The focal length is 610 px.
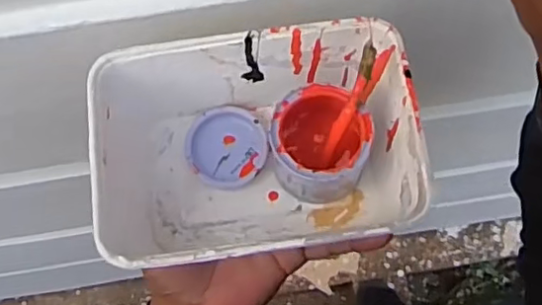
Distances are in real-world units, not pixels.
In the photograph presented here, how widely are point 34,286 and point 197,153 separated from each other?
1.464m

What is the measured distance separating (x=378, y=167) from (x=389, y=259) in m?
1.220

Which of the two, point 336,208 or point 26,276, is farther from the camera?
point 26,276

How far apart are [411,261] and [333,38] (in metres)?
1.290

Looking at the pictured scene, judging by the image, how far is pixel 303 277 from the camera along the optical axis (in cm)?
155.2

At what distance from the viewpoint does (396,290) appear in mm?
1509

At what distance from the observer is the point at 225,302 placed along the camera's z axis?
40.1 centimetres

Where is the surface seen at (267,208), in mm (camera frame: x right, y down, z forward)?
(-2, 35, 381)

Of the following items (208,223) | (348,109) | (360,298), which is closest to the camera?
(348,109)

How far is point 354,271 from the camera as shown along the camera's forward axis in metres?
1.548

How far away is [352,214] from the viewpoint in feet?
1.248

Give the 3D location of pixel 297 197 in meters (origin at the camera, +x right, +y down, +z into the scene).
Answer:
(0.016, 0.029, 0.383)

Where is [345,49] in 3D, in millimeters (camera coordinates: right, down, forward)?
(44, -61, 359)

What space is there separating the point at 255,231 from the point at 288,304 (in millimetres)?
1351

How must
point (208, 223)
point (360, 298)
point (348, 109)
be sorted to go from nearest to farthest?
point (348, 109), point (208, 223), point (360, 298)

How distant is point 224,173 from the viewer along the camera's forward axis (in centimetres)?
38.8

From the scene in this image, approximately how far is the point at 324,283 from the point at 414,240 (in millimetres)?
253

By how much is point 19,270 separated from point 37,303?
4.35 inches

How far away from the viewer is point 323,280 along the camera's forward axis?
155.4 centimetres

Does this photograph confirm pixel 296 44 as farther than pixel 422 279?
No

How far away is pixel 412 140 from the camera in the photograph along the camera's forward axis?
12.77 inches

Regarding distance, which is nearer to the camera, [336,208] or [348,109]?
[348,109]

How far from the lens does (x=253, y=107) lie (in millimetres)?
397
